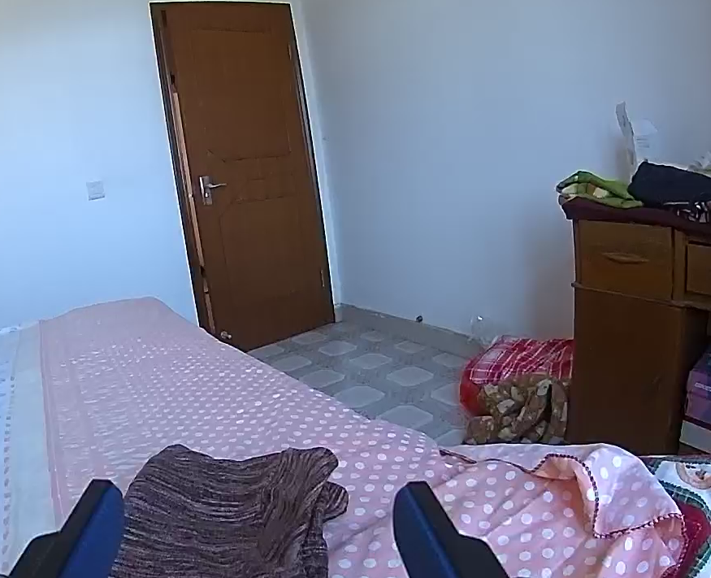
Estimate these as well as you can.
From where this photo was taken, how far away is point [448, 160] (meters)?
2.322 meters from the camera.

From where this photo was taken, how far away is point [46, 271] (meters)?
2.169 meters from the camera.

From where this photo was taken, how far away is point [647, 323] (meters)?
1.086 meters from the camera.

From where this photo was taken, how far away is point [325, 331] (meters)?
3.026 meters from the camera.

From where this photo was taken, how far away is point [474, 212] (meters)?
2.263 meters from the camera.

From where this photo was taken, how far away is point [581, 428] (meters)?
1.297 meters from the camera.

